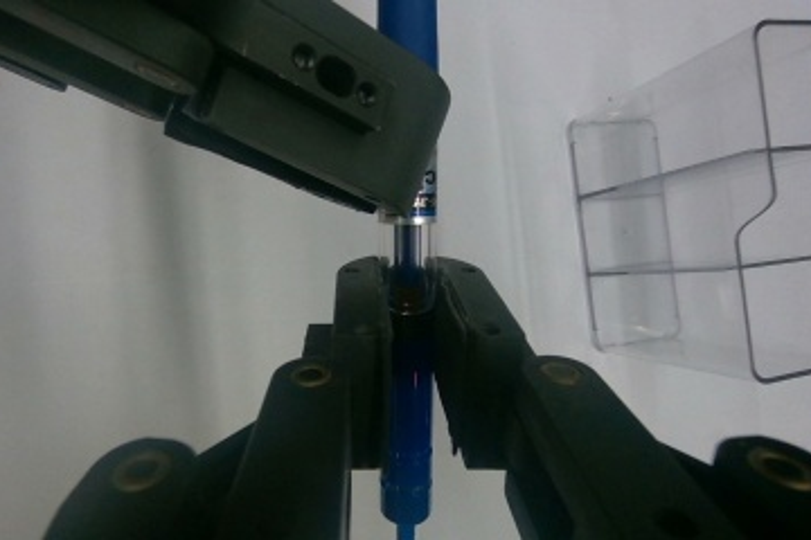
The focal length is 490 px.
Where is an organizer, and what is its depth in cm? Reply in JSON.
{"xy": [706, 154], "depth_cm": 18.6}
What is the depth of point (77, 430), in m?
0.203
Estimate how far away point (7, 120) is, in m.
0.201
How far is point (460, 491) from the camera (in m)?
0.241
